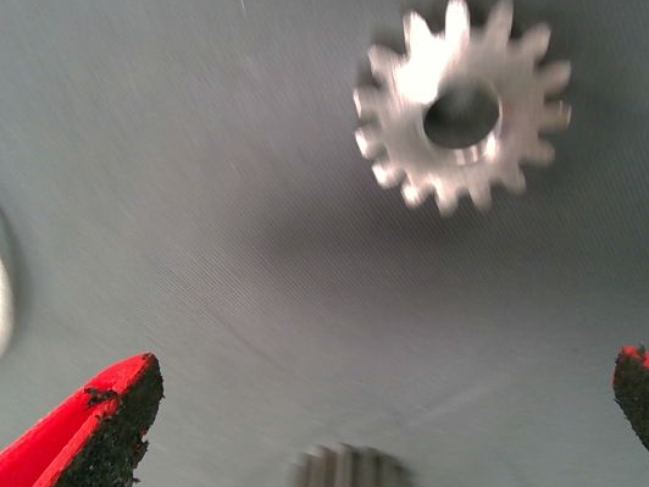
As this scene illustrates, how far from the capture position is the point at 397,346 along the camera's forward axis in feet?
0.514

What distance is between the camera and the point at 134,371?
0.088 m

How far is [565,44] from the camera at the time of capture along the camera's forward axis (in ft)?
0.335

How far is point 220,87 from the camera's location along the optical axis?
115 mm

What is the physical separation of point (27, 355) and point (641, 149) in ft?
0.672

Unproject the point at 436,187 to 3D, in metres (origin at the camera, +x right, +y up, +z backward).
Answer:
(0.026, 0.013, -0.106)

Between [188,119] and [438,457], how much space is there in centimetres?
16.1

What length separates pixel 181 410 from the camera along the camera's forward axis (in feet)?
0.607

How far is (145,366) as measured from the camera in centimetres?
9.0

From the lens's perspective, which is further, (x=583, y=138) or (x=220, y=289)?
(x=220, y=289)

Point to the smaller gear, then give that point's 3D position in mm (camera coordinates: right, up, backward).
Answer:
(465, 115), at (29, 27, -96)

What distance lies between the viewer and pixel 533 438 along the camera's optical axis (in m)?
0.179

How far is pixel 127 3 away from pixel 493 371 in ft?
0.500

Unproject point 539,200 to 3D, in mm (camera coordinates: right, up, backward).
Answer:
(58, 12, -123)

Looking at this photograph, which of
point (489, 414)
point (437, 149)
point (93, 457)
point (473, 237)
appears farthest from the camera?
point (489, 414)

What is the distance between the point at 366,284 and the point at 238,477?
123mm

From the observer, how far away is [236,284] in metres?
0.147

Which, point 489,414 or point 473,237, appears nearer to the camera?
point 473,237
